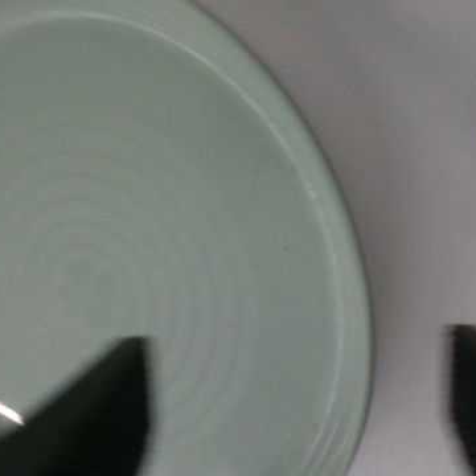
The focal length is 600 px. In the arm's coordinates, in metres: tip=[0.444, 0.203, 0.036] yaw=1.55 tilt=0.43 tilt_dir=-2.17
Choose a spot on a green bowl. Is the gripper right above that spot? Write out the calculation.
Green bowl: pixel (109, 251)
Where the gripper would land: (358, 345)
Gap right in the picture ≈ -0.077 m
Gap up in the picture ≈ 0.020 m
Picture right, in the arm's axes = (cos(yaw), sin(yaw)) = (cos(1.55), sin(1.55)) = (0.021, 1.000)
Picture up, in the arm's axes = (-sin(yaw), cos(yaw)) = (-1.000, 0.021)
Move = gap right × picture right + gap up × picture up = -0.077 × (0.021, 1.000) + 0.020 × (-1.000, 0.021) = (-0.022, -0.077) m
Goal = tip + move = (0.444, 0.203) + (-0.022, -0.077) = (0.422, 0.126) m
Distance to move = √((-0.022)² + (-0.077)²) = 0.080 m
Lined up (within 0.02 m)? 0.080 ≥ 0.02, so no
